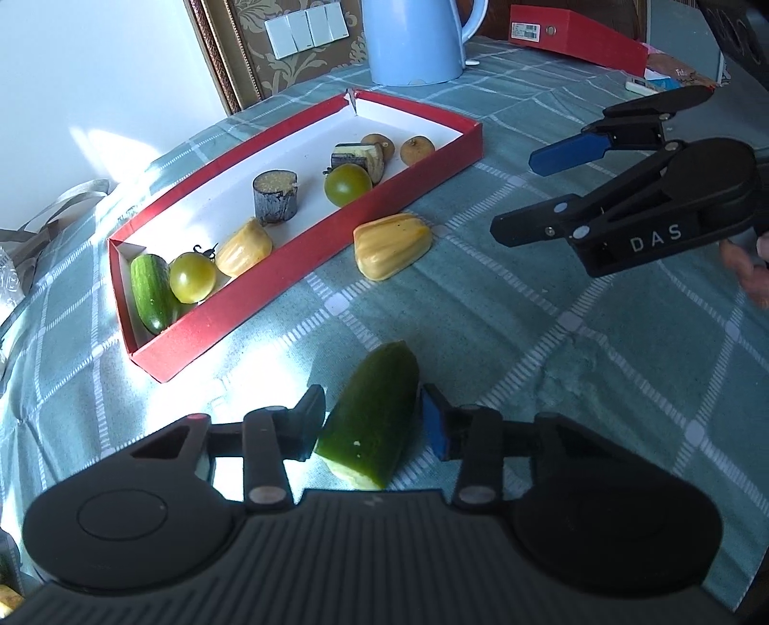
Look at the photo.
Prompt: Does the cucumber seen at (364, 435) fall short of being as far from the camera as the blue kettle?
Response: yes

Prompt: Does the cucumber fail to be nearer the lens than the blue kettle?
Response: no

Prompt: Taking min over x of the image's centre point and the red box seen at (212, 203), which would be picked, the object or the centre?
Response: the object

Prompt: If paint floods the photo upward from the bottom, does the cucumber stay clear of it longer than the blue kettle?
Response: no

